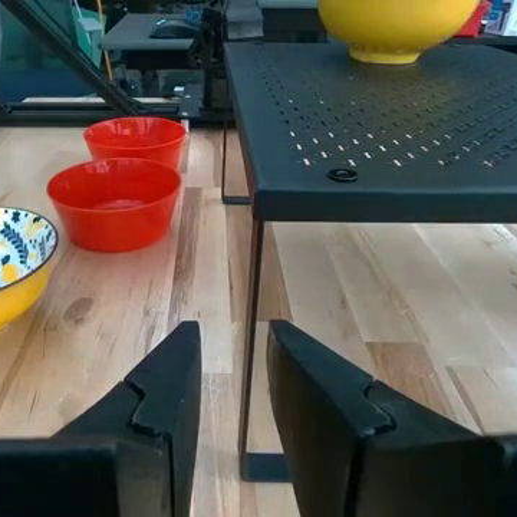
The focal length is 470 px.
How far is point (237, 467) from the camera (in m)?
0.234
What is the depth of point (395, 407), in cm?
6.5
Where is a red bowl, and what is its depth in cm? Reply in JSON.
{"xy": [114, 194], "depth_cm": 46.7}
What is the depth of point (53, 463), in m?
0.035
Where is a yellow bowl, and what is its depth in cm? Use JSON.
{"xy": [391, 29], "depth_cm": 31.1}
